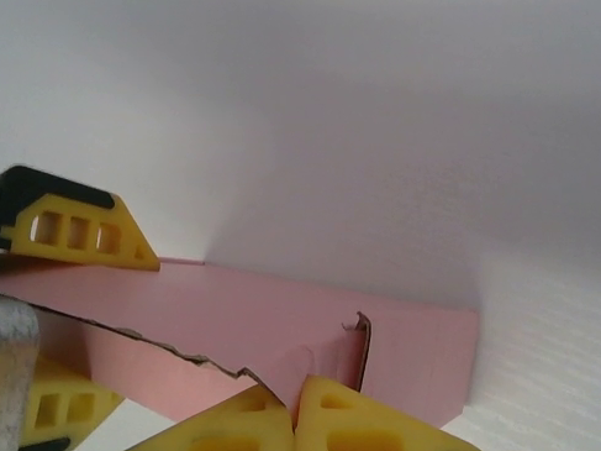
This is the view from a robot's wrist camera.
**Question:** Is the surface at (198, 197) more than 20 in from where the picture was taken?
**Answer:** nope

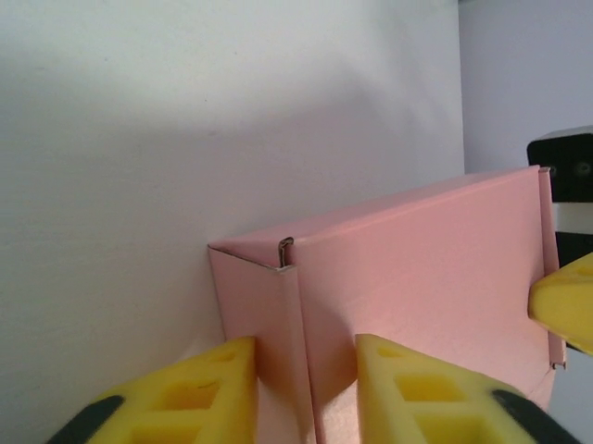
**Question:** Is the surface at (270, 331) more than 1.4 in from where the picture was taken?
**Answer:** yep

